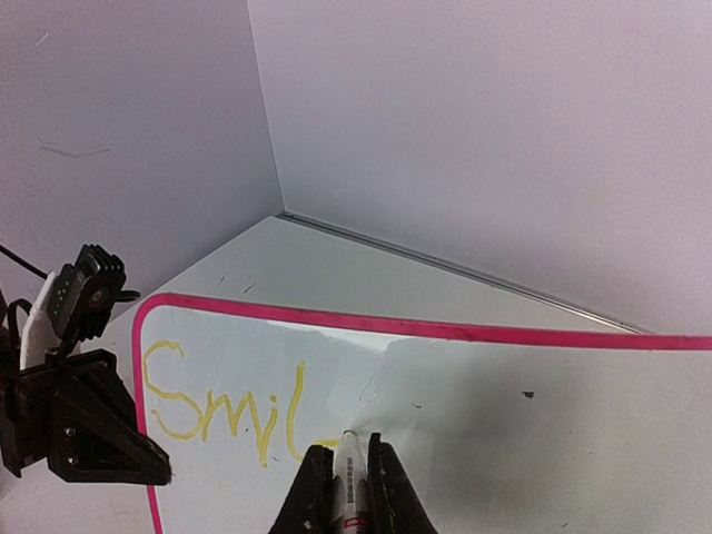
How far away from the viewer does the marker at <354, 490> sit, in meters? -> The marker at <354, 490> sits about 0.072 m away.
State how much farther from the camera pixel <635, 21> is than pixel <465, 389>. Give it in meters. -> I'd say 0.146 m.
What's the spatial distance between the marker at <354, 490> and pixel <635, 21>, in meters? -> Estimated: 0.487 m.
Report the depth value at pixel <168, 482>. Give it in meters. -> I'd estimate 0.175 m.
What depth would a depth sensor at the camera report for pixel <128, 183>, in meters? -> Looks like 0.560 m.
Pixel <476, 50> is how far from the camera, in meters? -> I'd estimate 0.423 m.
